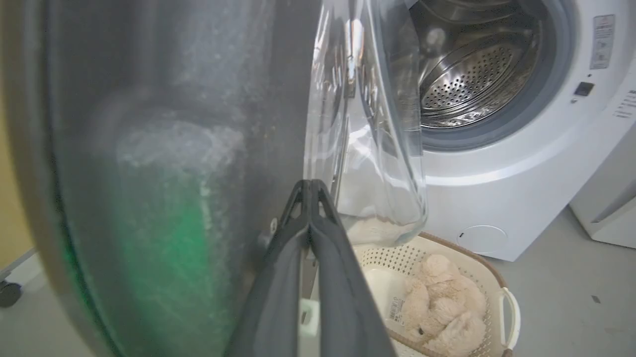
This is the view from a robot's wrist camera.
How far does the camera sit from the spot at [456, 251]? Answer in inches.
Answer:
20.6
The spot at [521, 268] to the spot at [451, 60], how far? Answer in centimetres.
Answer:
64.3
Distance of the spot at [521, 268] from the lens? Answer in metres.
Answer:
0.650
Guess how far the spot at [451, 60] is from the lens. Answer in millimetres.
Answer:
742
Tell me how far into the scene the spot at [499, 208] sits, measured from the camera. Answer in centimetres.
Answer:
54.9
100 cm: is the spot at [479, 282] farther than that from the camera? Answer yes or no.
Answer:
No.
